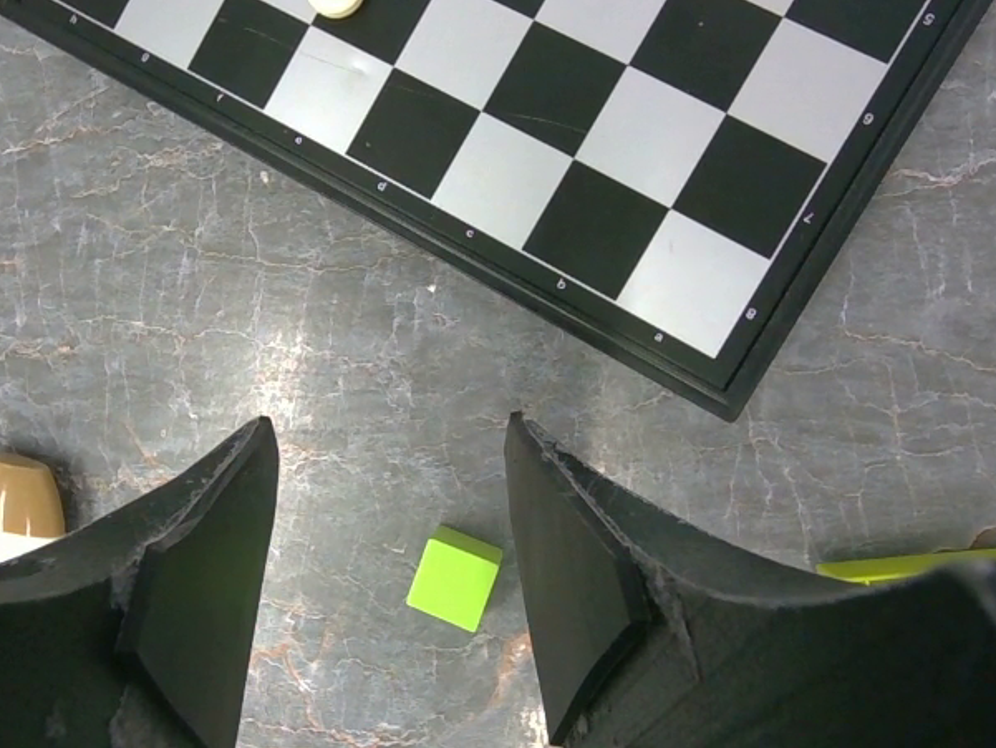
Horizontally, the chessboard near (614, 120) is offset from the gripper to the right.
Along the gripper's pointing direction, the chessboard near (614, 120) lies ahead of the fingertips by 13 centimeters.
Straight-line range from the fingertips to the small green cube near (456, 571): 11 centimeters.
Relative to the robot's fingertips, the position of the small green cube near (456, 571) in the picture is lower.
